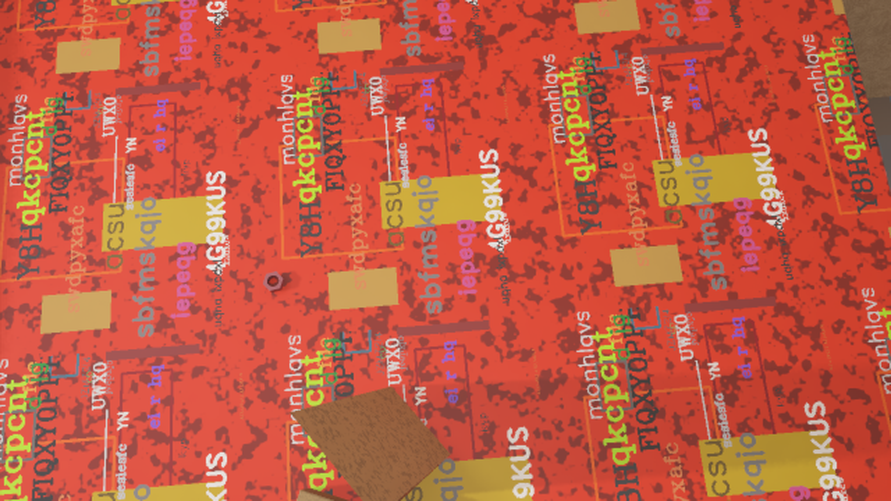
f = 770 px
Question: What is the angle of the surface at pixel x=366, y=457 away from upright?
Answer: 14°

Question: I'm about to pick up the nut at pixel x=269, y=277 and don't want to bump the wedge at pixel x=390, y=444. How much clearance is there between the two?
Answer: 10.4 cm

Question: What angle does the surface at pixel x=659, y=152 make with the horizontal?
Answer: 0°

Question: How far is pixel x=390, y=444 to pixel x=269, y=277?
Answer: 17.6 cm

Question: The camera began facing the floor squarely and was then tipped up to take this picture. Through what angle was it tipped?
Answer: 16°

